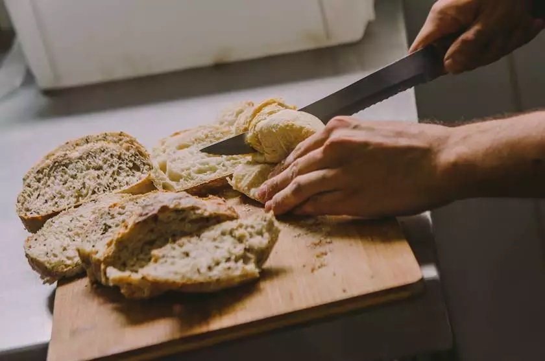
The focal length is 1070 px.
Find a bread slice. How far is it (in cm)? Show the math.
Pixel: (202, 259)
Edge pixels: (111, 284), (277, 236)
Size in the image = sqrt((277 - 111)^2 + (284 - 236)^2) = 173 px
Actual size ≈ 11.9 cm
Distance = focal length * actual size / size in the image = 1070 * 11.9 / 173 = 73.6 cm
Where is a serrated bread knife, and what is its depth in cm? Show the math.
Pixel: (358, 93)
Edge pixels: (200, 150), (444, 54)
Size in the image = sqrt((444 - 200)^2 + (150 - 54)^2) = 262 px
Actual size ≈ 21.0 cm
Distance = focal length * actual size / size in the image = 1070 * 21.0 / 262 = 85.8 cm
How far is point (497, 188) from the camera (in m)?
0.735
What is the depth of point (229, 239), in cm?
75.4
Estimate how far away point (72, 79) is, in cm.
112.7
